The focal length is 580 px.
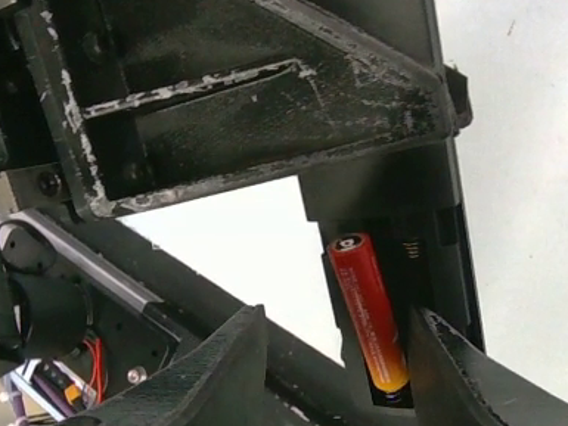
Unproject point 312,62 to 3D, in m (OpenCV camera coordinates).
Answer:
(0.006, -0.031, 0.123)

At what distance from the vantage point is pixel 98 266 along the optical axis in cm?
47.6

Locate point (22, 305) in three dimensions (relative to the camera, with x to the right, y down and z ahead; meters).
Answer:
(-0.179, 0.065, 0.411)

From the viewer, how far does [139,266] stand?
46.9cm

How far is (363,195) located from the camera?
0.443 feet

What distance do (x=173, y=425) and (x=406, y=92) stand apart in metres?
0.08

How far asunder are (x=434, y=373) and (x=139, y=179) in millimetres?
81

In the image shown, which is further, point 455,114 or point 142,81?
point 142,81

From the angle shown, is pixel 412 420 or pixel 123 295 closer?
pixel 412 420

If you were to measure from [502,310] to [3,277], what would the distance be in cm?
31.4

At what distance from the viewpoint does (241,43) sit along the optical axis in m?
0.13

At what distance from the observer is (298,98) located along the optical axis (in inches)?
4.94

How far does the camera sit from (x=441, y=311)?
13.4 centimetres

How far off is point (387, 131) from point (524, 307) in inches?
9.55

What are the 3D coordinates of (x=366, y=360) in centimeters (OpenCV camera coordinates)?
(2.1, 3.7, 14.2)

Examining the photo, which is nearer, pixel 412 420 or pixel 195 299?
pixel 412 420

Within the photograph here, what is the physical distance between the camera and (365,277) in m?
0.13

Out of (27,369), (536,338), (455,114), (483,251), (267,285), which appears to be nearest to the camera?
(455,114)

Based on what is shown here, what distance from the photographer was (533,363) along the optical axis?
31.2 centimetres

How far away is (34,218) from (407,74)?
0.47 meters

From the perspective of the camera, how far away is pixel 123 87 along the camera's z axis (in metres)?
0.14

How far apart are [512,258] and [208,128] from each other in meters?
0.25

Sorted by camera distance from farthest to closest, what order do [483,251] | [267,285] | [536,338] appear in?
1. [267,285]
2. [483,251]
3. [536,338]
